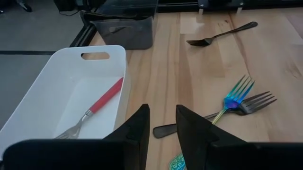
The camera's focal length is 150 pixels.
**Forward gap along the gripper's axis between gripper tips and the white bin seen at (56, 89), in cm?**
17 cm

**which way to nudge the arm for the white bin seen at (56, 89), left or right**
left

